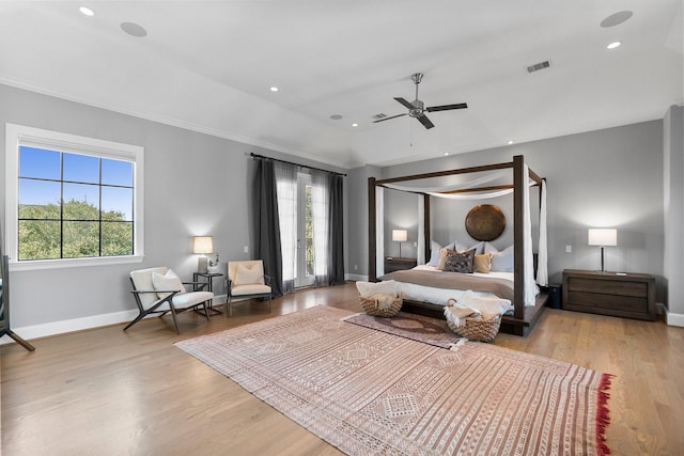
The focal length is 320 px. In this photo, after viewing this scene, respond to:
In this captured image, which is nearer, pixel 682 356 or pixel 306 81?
pixel 682 356

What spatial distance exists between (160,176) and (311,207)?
3.20 metres

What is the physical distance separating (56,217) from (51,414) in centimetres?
283

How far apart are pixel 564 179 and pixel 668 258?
182cm

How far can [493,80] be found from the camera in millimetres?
4598

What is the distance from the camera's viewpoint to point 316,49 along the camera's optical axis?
374 centimetres

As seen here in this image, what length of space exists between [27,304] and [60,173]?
1654 millimetres

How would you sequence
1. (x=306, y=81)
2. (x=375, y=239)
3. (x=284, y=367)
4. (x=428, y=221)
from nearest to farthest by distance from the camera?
(x=284, y=367), (x=306, y=81), (x=375, y=239), (x=428, y=221)

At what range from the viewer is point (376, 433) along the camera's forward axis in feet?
6.66

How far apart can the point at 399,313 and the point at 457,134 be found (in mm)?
3629

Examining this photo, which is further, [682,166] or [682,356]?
[682,166]

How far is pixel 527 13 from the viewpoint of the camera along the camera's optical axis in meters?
3.10

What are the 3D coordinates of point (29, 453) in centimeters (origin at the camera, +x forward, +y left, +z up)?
(185, 183, -132)

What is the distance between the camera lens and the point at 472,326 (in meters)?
3.58

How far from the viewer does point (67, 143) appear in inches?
158

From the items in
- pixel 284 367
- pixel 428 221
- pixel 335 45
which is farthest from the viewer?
pixel 428 221

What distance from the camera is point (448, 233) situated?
22.5 ft

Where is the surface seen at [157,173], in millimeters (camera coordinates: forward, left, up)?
(4754, 2778, 821)

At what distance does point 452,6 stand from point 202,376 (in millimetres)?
4133

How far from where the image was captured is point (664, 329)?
405cm

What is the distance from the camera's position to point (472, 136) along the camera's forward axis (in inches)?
236

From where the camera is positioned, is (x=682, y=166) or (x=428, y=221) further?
(x=428, y=221)

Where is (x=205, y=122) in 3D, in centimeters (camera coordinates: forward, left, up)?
(520, 225, 174)
